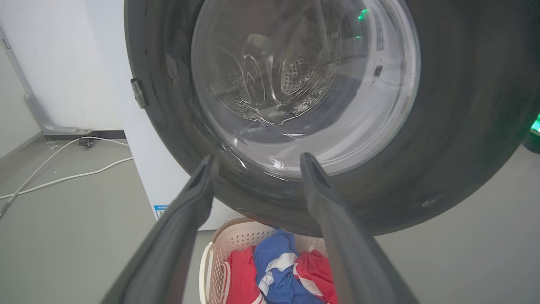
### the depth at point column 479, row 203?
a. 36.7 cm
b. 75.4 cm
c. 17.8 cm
b.

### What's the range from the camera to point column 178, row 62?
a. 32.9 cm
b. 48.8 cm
a.

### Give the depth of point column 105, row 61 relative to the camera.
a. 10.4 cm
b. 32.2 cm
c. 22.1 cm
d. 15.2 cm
b.

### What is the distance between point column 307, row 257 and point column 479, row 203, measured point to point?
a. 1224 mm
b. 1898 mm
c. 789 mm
c.

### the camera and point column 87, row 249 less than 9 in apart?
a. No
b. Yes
a.

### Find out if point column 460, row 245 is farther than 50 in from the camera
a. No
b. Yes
a.

